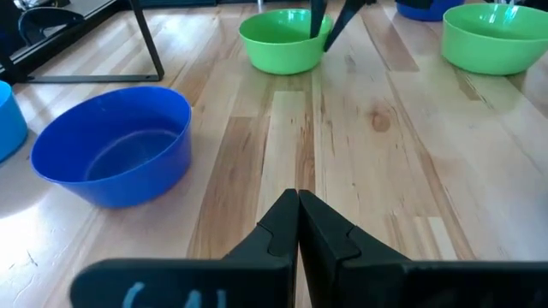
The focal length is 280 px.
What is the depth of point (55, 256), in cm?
18.7
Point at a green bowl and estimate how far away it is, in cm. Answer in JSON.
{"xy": [284, 52], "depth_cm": 31.0}
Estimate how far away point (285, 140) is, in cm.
25.6
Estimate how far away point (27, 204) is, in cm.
22.0
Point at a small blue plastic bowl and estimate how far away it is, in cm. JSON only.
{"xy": [432, 14], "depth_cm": 41.9}
